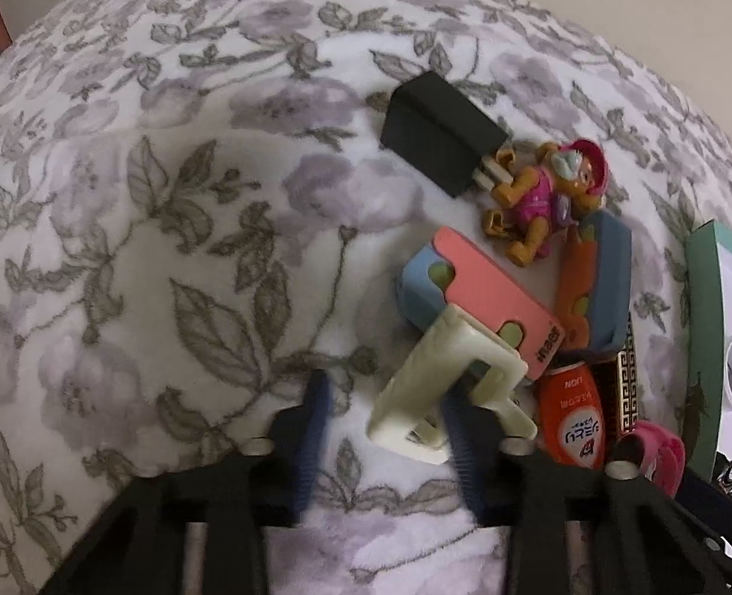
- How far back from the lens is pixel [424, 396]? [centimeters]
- 10.4 cm
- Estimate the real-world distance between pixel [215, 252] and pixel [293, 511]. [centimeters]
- 12.3 cm
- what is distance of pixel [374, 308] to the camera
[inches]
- 5.9 in
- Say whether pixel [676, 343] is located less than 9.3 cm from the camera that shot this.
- No
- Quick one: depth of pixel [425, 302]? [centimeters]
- 13.5 cm
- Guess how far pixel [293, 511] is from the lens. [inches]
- 2.4 in
